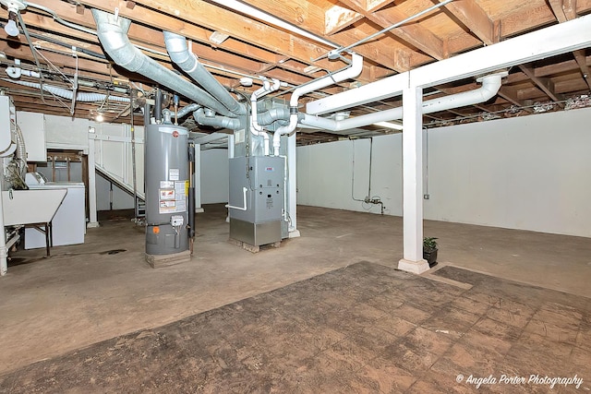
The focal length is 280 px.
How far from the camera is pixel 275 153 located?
14.4ft

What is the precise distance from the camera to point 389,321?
2.12 meters

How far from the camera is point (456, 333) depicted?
1.95m

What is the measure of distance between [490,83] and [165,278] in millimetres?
4363

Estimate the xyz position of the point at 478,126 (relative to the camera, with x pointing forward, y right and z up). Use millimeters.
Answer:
(6230, 4039, 1546)

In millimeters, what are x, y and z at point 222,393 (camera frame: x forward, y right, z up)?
(1408, -366, -980)

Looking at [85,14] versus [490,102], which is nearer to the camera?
[85,14]

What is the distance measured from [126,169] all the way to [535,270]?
758 centimetres

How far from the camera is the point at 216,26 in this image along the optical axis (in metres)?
2.27

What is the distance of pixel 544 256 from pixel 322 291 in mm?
3317

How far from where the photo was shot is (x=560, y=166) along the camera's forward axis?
525cm

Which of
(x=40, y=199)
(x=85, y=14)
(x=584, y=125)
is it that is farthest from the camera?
(x=584, y=125)

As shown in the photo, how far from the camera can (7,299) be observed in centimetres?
254

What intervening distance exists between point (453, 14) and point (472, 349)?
238 centimetres

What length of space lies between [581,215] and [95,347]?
7.21 m

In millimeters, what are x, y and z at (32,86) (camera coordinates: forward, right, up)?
(3738, -3473, 1465)

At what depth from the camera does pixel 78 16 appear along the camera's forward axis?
7.16 ft

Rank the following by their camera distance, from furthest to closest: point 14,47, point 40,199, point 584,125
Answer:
point 584,125
point 40,199
point 14,47

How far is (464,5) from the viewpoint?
7.16 feet

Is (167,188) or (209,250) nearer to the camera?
(167,188)

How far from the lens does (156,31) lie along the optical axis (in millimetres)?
2576

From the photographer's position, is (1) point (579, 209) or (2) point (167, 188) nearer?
(2) point (167, 188)

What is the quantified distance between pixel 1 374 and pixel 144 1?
2.44m
